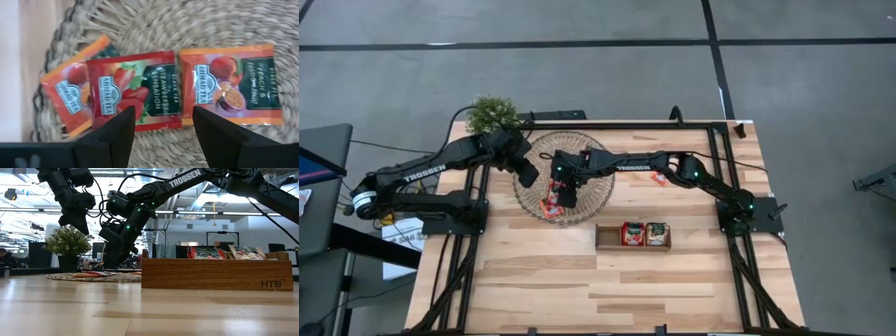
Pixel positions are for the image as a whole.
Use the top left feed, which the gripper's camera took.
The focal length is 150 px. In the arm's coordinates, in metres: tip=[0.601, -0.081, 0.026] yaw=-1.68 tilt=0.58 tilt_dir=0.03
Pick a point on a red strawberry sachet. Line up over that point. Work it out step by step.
Red strawberry sachet: pixel (136, 95)
Spot straight below the gripper: (166, 112)
Error right in the image ≈ -0.025 m
Error up in the image ≈ 0.013 m
Image right, in the arm's axes = (cos(yaw), sin(yaw)) = (cos(-1.68), sin(-1.68)) = (-0.109, -0.994)
Image up, in the arm's axes = (-sin(yaw), cos(yaw)) = (0.994, -0.109)
Move = error right × image right + error up × image up = -0.025 × (-0.109, -0.994) + 0.013 × (0.994, -0.109) = (0.016, 0.023) m
New position = tip + move = (0.601, -0.081) + (0.016, 0.023) = (0.617, -0.058) m
Length of the move = √(0.016² + 0.023²) = 0.028 m
Already lined up (within 0.02 m)? 0.028 ≥ 0.02, so no
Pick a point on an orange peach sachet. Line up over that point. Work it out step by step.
Orange peach sachet: pixel (231, 84)
Spot straight below the gripper: (166, 112)
Error right in the image ≈ 0.053 m
Error up in the image ≈ 0.022 m
Image right, in the arm's axes = (cos(yaw), sin(yaw)) = (cos(-1.68), sin(-1.68)) = (-0.109, -0.994)
Image up, in the arm's axes = (-sin(yaw), cos(yaw)) = (0.994, -0.109)
Move = error right × image right + error up × image up = 0.053 × (-0.109, -0.994) + 0.022 × (0.994, -0.109) = (0.016, -0.055) m
New position = tip + move = (0.601, -0.081) + (0.016, -0.055) = (0.617, -0.136) m
Length of the move = √(0.016² + (-0.055)²) = 0.057 m
Already lined up (within 0.02 m)? 0.057 ≥ 0.02, so no
